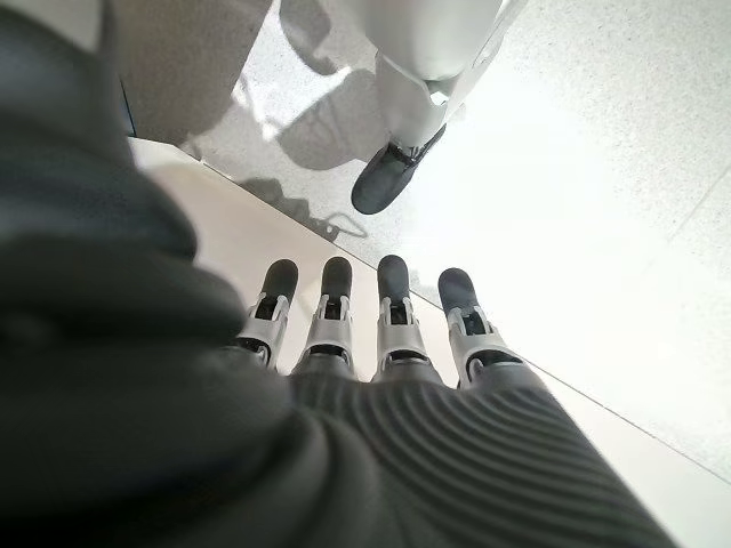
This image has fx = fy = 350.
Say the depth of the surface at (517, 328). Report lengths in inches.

Approx. 22.2in.

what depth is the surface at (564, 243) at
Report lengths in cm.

Approx. 52.9cm.

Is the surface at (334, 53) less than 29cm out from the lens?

No.

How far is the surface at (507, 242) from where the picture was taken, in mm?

Approx. 541mm.

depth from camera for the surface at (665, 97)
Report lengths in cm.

Approx. 47.0cm.

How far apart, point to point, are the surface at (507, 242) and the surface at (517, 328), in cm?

Approx. 13.7cm.

